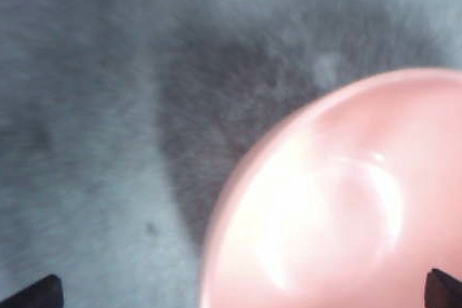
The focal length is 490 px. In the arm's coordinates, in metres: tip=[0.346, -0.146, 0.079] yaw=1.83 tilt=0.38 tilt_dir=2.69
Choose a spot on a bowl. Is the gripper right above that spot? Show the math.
Bowl: at (390, 254)
Where the gripper would land: (228, 260)
Offset right in the picture: about 0.069 m
Offset up in the picture: about -0.009 m
Picture right, in the arm's axes = (cos(yaw), sin(yaw)) = (cos(1.83), sin(1.83)) = (-0.256, 0.967)
Picture up, in the arm's axes = (-sin(yaw), cos(yaw)) = (-0.967, -0.256)
Move = offset right * picture right + offset up * picture up = 0.069 * (-0.256, 0.967) + (-0.009) * (-0.967, -0.256) = (-0.009, 0.069) m
Target = tip + move = (0.346, -0.146) + (-0.009, 0.069) = (0.337, -0.077) m
Distance to move = sqrt((-0.009)^2 + 0.069^2) = 0.070 m
Lined up (within 0.02 m)? 0.070 >= 0.02, so no
